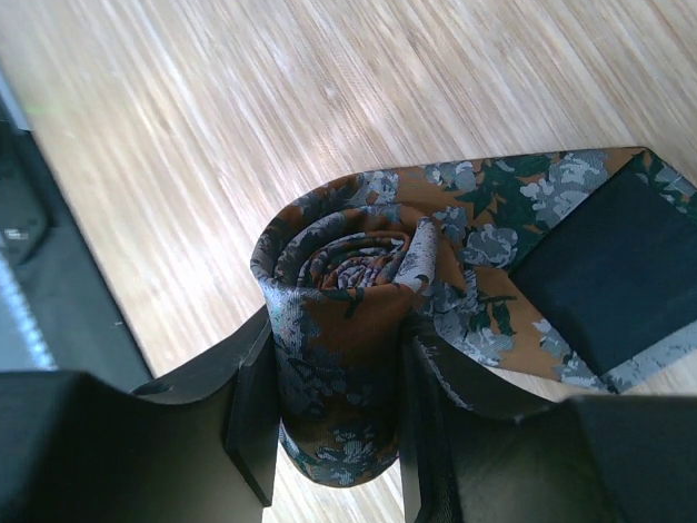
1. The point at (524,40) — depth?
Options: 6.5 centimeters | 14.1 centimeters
14.1 centimeters
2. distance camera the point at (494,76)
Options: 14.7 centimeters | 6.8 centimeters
14.7 centimeters
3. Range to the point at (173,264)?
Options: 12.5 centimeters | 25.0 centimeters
25.0 centimeters
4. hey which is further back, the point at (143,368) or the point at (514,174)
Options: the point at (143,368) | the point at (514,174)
the point at (143,368)
